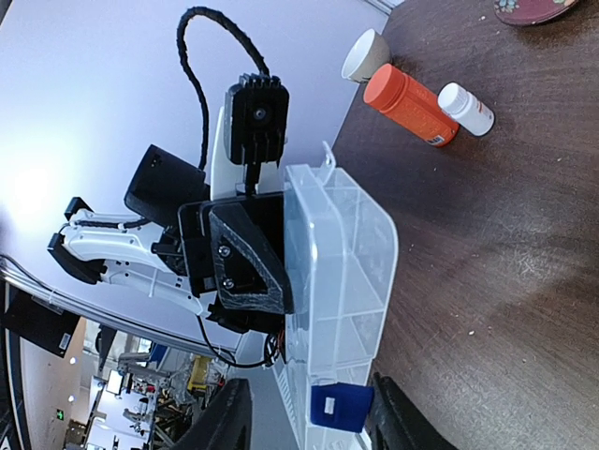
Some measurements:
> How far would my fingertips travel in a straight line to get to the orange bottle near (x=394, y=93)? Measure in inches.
11.5
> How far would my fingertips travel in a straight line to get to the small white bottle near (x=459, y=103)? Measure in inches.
11.1
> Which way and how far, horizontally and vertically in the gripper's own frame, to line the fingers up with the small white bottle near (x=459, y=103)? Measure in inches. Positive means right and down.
(5.7, -3.4)
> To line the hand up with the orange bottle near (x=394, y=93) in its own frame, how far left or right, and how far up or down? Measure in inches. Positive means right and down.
(3.5, -3.5)
